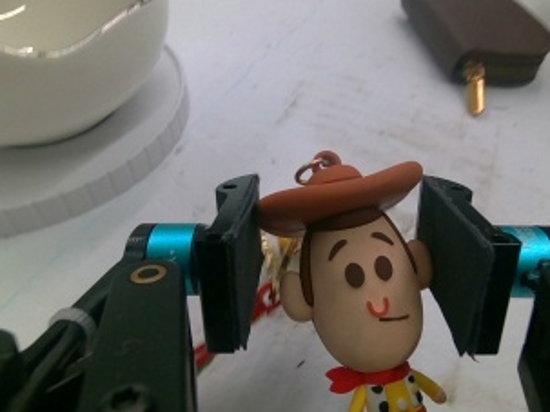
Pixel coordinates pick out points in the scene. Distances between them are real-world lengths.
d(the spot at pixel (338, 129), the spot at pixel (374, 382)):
6.5 in.
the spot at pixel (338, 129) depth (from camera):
8.8 in.
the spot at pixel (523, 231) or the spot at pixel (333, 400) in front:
The spot at pixel (523, 231).
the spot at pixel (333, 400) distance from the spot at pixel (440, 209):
3.2 in.
